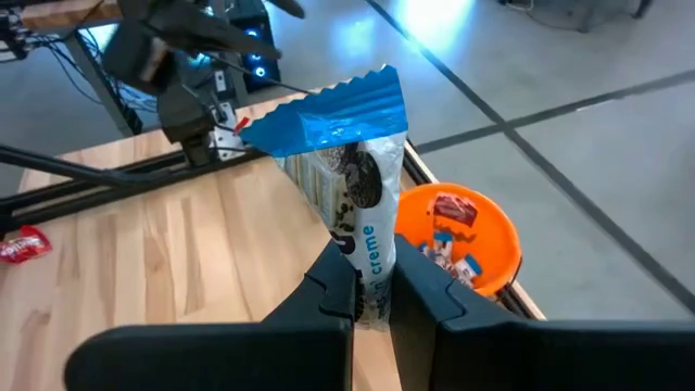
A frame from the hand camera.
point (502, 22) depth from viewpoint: 3013 millimeters
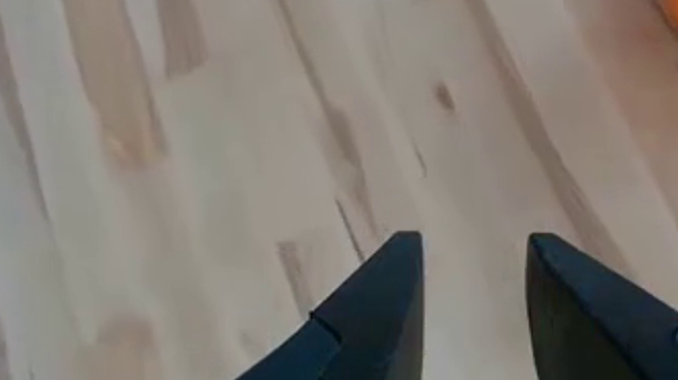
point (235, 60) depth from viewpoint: 439 millimeters
